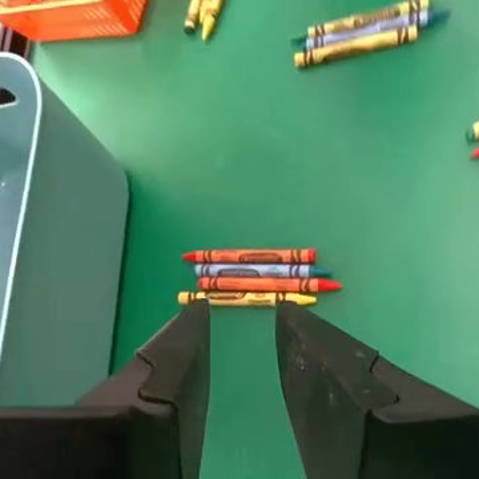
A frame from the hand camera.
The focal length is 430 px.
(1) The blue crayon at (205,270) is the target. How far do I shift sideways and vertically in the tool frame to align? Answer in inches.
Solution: Move the gripper 0.4 inches left and 2.5 inches down.
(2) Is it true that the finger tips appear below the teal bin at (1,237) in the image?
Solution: Yes.
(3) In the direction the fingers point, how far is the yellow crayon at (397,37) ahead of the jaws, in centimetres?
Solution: About 21.1 centimetres, forward only.
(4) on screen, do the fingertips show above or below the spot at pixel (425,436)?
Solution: The fingertips appear above the spot at pixel (425,436) in the 2D image.
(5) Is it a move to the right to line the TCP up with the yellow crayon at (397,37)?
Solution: Yes.
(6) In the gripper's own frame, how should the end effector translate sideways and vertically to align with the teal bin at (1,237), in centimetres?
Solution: The alignment correction needed for the teal bin at (1,237) in the gripper's own frame is 19.2 centimetres left and 7.0 centimetres down.
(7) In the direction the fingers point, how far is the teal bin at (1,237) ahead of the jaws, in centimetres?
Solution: 26.4 centimetres forward.
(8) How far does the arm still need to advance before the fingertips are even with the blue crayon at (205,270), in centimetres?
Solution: Looks like 17.5 centimetres.
